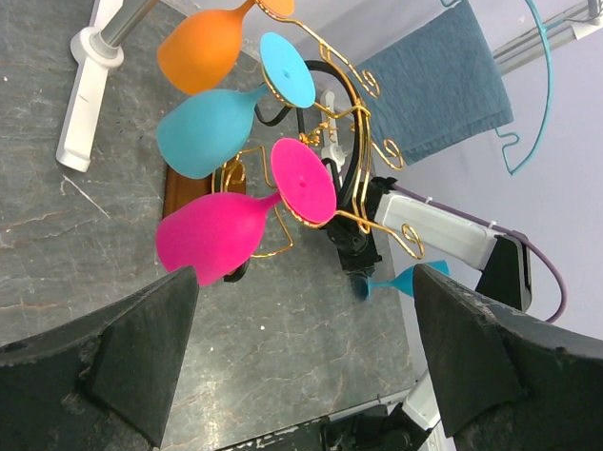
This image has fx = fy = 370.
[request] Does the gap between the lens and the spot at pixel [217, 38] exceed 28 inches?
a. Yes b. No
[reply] b.
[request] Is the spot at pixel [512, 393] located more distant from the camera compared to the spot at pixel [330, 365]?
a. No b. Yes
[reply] a.
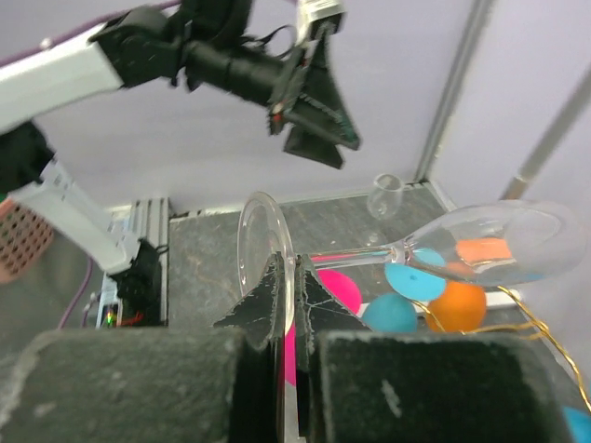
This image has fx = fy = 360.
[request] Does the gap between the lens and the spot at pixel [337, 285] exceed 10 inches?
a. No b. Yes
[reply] b.
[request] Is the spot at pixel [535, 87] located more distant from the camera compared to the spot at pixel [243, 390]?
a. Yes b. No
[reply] a.
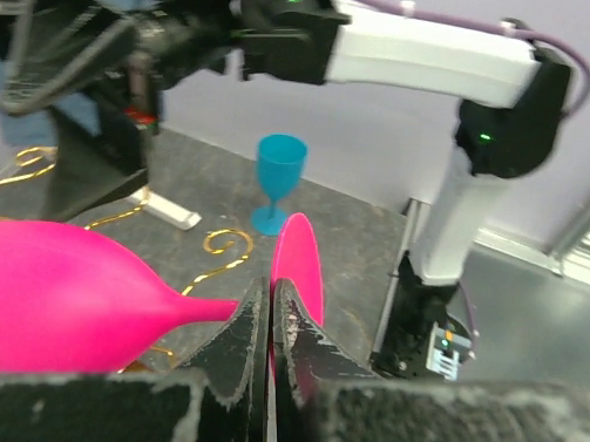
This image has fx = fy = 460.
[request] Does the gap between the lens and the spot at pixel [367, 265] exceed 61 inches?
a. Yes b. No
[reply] b.
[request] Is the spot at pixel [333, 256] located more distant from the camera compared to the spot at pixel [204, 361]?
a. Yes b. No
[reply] a.
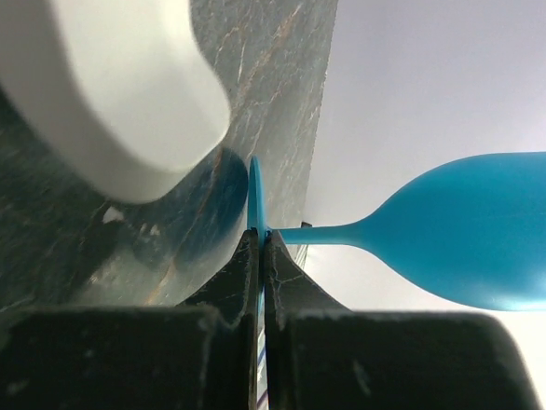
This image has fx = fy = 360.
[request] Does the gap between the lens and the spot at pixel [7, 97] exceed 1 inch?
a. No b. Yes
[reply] b.
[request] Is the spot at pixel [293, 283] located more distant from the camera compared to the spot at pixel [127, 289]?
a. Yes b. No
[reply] b.
